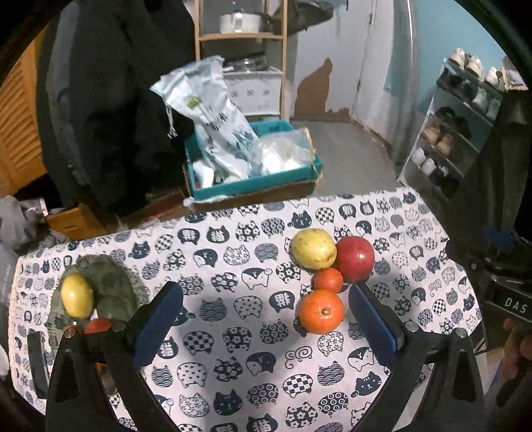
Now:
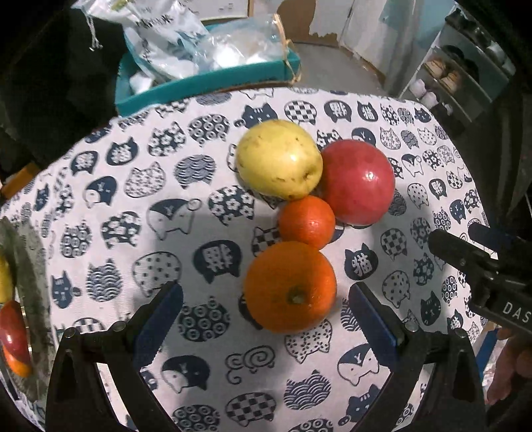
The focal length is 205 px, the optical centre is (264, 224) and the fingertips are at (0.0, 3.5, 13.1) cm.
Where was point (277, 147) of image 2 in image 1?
[315, 245]
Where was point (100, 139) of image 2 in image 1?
[199, 222]
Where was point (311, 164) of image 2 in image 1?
[331, 253]
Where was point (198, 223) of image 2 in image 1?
[271, 281]
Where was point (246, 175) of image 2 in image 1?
[300, 258]
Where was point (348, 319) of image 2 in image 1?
[352, 333]
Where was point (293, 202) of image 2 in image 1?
[322, 271]
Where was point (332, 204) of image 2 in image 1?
[341, 272]
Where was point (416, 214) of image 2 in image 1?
[397, 272]
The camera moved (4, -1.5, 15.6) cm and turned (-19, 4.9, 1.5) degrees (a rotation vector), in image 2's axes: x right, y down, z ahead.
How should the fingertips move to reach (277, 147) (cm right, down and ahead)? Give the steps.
In image 1: (315, 245)
Lens distortion: too large to triangulate
Depth ≈ 13.0 cm
Right of the camera ≈ 0.9 cm
Down from the camera ≈ -5.1 cm
Offset = (right, down, depth) - fingertips = (0.9, -5.1, 13.0) - (0.0, 3.5, 13.1) = (0.9, -8.6, -0.1) cm
Is that point where the fingertips would close? no
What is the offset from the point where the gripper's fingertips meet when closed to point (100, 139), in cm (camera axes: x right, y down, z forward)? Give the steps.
In image 1: (199, 222)
Lens distortion: too large to triangulate
Depth ≈ 16.0 cm
Right of the camera ≈ -18.5 cm
Down from the camera ≈ -9.6 cm
Offset = (right, down, depth) - fingertips = (-18.5, -9.6, 16.0) - (0.0, 3.5, 13.1) = (-18.5, -13.1, 2.9) cm
Is that point where the fingertips would close? no
